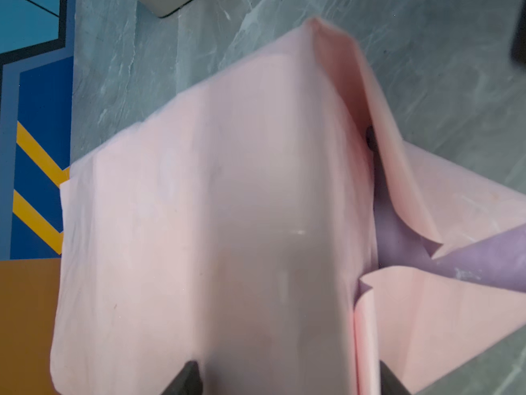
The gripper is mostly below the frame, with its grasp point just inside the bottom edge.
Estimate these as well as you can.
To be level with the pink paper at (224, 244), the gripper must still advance 1.4 cm.
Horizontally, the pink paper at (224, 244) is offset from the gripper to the left.
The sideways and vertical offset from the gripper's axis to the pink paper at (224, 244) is 1.9 cm to the left and 4.3 cm up.
